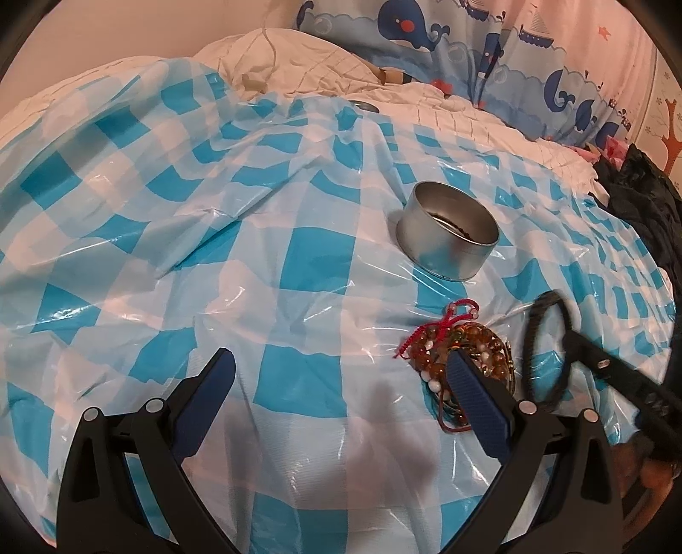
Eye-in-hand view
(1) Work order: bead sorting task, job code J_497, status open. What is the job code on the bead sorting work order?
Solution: J_497
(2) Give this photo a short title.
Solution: Metal tin and beads on a checked sheet
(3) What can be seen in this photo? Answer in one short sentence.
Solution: A round metal tin, a pile of beaded jewellery with red thread, a checked plastic sheet, cream bedding, a curtain with whales, some dark cloth and black gripper parts are in view.
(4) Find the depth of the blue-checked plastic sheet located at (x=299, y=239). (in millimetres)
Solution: Depth: 219 mm.
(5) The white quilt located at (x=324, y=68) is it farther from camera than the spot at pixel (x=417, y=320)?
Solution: Yes.
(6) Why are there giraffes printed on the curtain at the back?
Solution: The animals on that curtain are whales, not giraffes.
